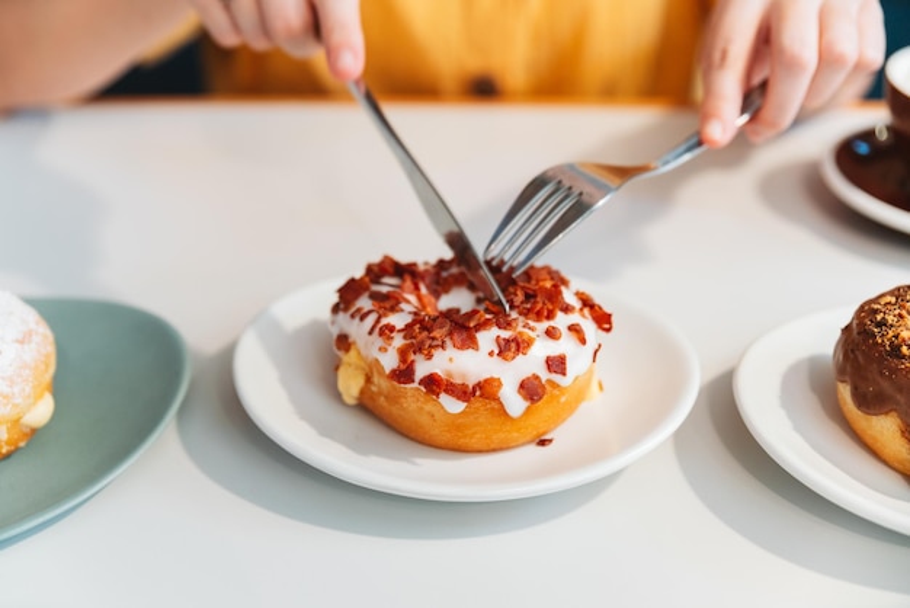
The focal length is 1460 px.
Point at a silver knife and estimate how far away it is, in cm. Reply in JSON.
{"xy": [432, 201], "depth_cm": 54.6}
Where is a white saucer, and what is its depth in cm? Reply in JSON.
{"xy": [426, 472], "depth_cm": 47.8}
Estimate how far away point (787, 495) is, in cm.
48.7
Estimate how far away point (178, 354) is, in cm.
53.1
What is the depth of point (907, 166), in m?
0.650
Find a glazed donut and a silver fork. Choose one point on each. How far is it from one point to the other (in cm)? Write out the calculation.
Glazed donut: pixel (467, 352), depth ≈ 47.7 cm
Silver fork: pixel (580, 197), depth ≈ 54.6 cm
Difference in the image plane ≈ 7.1 cm
Depth difference = 54.6 - 47.7 = 6.9 cm
Distance = sqrt(difference in the image plane^2 + depth difference^2) = sqrt(7.1^2 + 6.9^2) = 9.9 cm
